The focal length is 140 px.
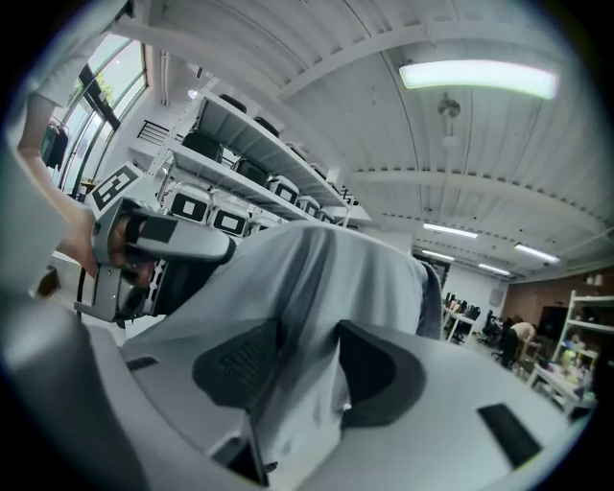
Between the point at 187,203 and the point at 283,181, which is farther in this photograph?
the point at 283,181

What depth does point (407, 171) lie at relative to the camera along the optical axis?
77.69 inches

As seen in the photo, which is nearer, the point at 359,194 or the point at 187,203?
the point at 187,203

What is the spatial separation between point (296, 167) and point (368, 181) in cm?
180.7

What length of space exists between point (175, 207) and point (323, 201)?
1.745 metres

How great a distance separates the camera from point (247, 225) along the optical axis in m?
1.188

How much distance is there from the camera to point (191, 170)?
0.974 meters

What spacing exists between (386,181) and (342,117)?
4.354 ft

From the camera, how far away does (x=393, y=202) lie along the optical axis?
10.268 ft

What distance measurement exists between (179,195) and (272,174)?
0.782m

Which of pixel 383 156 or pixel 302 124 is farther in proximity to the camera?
pixel 383 156

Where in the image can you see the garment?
(317, 279)

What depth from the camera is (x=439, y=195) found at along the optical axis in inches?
81.06

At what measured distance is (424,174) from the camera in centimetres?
178.2

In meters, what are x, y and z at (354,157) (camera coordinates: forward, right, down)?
(2.275, 0.821, -1.577)

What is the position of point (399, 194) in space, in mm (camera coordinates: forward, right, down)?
(2692, 1944, -1115)

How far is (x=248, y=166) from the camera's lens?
1.012m

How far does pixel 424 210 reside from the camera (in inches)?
110.09
